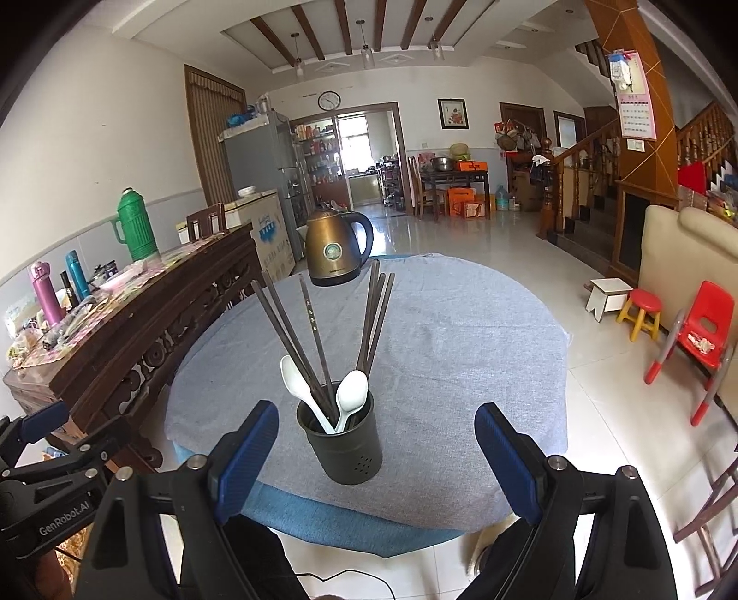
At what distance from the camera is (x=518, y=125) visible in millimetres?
3570

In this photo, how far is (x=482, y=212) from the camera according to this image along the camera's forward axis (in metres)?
3.868

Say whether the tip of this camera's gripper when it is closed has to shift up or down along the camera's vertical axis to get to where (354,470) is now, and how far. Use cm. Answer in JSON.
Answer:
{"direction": "down", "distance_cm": 11.8}

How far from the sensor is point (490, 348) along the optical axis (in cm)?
46.3

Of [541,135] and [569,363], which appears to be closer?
[569,363]

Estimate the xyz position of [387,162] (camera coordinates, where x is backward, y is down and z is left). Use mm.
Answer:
(-4289, -2790, -235)

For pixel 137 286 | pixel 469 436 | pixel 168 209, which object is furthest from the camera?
pixel 168 209

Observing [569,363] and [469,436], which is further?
[569,363]

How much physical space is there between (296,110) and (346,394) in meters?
4.928

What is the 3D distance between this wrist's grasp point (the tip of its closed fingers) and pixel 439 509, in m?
0.206

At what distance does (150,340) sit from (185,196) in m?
2.047

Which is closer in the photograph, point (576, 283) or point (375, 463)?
point (375, 463)

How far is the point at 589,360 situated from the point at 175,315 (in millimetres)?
1728

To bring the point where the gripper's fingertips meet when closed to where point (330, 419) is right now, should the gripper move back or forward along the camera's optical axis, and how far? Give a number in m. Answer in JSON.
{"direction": "forward", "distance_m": 0.164}

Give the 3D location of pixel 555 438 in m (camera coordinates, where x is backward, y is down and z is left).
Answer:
(-0.308, 0.156, -0.249)

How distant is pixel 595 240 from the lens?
2053 millimetres

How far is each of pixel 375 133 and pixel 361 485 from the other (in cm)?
500.7

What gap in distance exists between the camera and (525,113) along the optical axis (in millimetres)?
3422

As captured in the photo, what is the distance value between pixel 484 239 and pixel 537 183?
0.971 metres

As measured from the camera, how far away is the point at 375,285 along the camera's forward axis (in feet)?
0.926

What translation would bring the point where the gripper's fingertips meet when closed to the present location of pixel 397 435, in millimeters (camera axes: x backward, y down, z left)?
(-214, 105, -29)

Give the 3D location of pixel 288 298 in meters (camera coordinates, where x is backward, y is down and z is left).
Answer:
(-0.770, -0.074, 0.239)

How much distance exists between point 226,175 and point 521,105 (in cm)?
485.1

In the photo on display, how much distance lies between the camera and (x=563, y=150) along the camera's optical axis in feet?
7.015

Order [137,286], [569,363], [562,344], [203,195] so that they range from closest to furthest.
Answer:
1. [562,344]
2. [137,286]
3. [569,363]
4. [203,195]

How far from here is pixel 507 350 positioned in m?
0.450

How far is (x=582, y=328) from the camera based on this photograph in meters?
1.365
